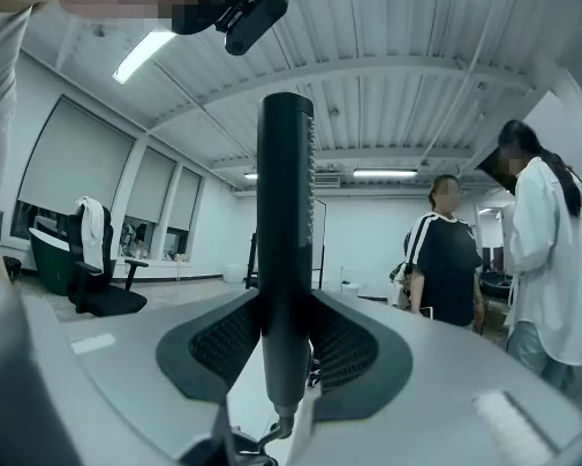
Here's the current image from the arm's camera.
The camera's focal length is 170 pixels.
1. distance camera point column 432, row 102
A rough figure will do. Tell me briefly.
In camera coordinates, point column 432, row 102 has a depth of 148 centimeters.
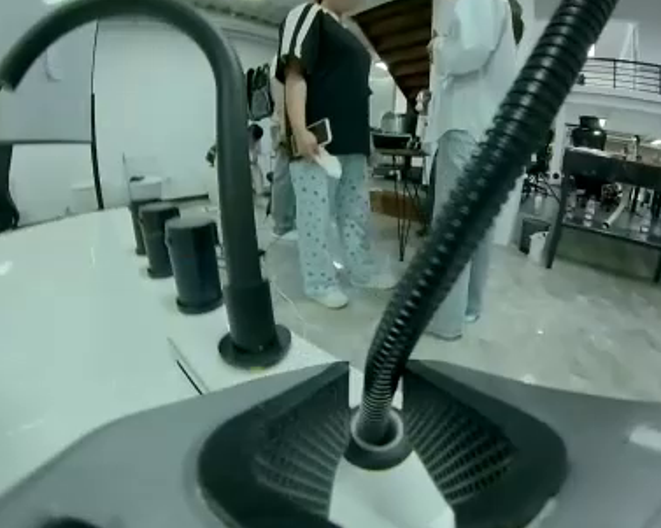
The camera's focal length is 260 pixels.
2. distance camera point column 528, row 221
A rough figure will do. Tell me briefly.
In camera coordinates, point column 528, row 221 has a depth of 182 centimeters.
